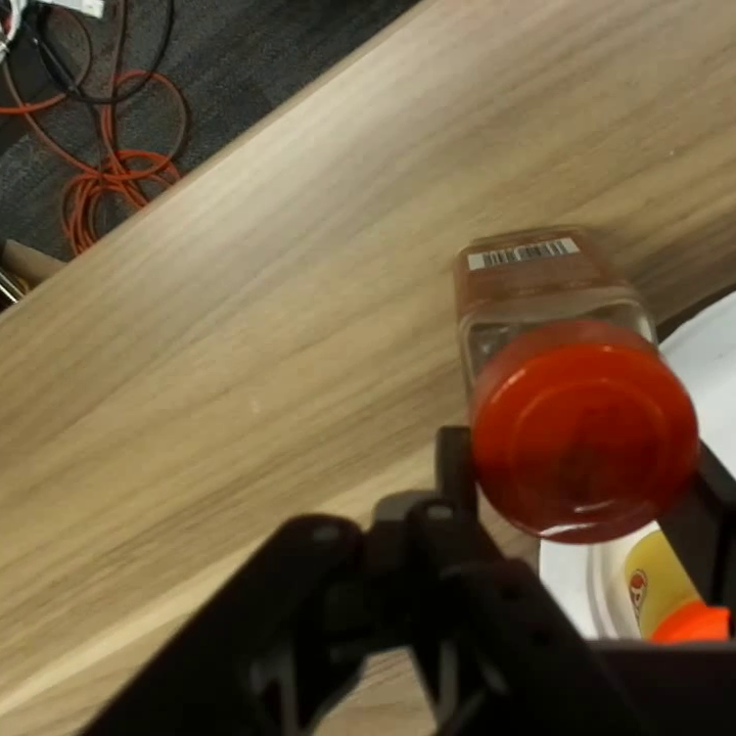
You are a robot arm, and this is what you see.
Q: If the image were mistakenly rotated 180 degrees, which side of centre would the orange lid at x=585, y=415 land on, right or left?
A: left
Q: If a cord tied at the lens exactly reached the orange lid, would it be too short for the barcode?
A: yes
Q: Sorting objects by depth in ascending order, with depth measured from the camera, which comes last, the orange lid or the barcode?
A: the barcode
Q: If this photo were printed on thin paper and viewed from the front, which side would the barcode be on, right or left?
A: right
